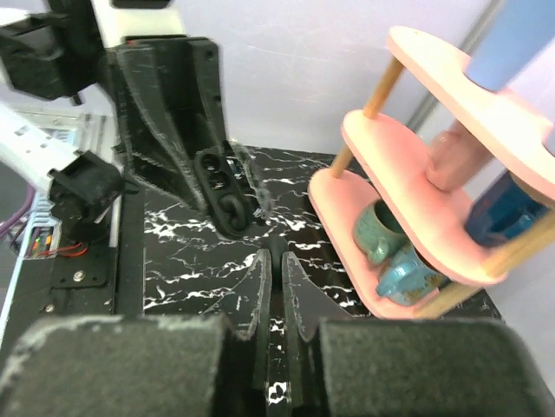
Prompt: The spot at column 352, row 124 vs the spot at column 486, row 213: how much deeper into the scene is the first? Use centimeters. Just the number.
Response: 15.1

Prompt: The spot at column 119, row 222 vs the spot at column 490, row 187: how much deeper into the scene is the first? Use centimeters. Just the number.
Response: 8.7

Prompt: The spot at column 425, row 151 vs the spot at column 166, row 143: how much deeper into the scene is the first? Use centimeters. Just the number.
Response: 42.1

